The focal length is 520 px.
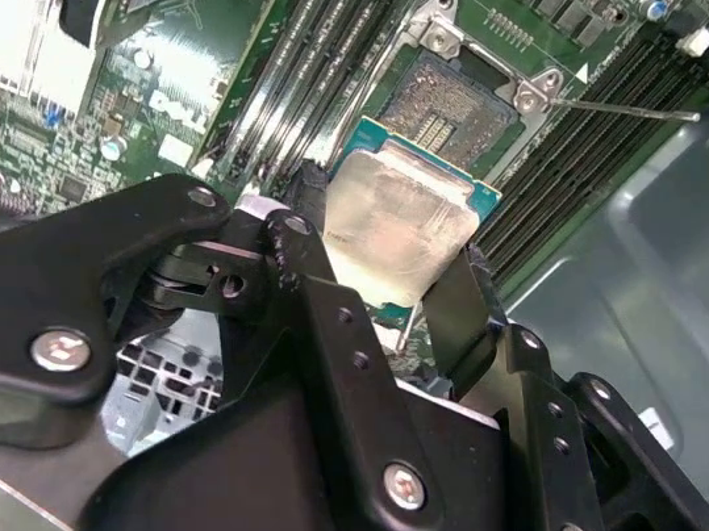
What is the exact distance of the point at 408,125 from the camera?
0.745ft

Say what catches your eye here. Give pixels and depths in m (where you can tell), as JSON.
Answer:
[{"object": "thin wire lever", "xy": [630, 112]}, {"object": "cpu", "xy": [396, 220], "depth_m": 0.143}]

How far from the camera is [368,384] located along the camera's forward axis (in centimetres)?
7.5

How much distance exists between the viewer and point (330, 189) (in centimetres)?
13.8

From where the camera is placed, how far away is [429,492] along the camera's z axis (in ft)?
0.207

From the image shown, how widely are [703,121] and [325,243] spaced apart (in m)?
0.185

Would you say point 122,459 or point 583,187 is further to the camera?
point 583,187

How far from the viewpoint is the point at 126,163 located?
0.794 feet

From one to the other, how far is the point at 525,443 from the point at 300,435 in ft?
0.123

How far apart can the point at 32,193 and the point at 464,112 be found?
0.209 metres

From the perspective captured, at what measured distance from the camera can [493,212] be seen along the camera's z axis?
0.823 feet

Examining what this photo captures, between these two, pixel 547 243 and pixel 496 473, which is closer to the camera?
pixel 496 473

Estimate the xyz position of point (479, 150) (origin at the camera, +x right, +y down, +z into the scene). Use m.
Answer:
(0.056, -0.052, 0.234)

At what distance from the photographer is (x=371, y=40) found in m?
0.208

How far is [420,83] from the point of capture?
21.7 centimetres

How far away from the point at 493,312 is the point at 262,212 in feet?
0.199

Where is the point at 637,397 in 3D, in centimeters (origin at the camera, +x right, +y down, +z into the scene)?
(10.4, 4.9, 19.2)

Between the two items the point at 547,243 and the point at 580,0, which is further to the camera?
the point at 547,243
